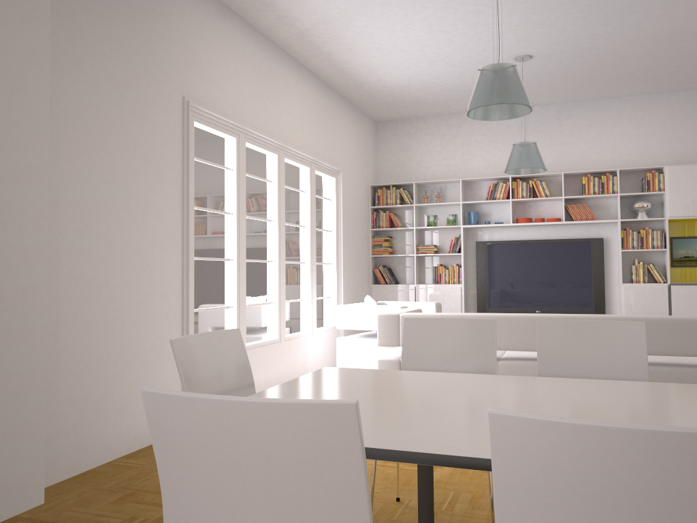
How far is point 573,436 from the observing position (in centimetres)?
92

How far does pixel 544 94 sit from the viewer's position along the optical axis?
312 inches

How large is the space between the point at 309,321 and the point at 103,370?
320 centimetres

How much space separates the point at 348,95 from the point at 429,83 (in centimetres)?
110

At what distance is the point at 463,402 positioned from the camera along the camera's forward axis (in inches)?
79.6

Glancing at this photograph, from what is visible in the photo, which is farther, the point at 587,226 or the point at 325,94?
the point at 587,226

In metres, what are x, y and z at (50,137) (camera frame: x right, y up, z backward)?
(-1.69, 0.63, -3.41)

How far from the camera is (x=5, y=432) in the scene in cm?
289

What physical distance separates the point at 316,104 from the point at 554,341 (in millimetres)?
4881

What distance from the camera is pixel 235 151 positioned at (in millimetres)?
5336

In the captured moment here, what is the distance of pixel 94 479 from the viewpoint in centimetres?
346

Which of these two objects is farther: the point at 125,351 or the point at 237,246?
the point at 237,246

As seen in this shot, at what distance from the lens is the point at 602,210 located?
801 cm

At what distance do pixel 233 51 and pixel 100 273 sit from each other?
252cm

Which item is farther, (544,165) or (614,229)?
(614,229)

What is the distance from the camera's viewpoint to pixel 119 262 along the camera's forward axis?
12.8 ft

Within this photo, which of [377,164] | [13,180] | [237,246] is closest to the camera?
[13,180]

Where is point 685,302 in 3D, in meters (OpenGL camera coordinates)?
(4.12, -0.65, -7.37)

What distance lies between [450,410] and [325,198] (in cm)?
560

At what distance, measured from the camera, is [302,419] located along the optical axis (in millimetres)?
1090

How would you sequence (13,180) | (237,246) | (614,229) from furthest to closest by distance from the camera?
(614,229)
(237,246)
(13,180)

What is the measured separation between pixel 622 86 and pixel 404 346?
20.0 ft

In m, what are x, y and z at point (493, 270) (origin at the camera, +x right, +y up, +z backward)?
(2.01, -0.30, -8.40)
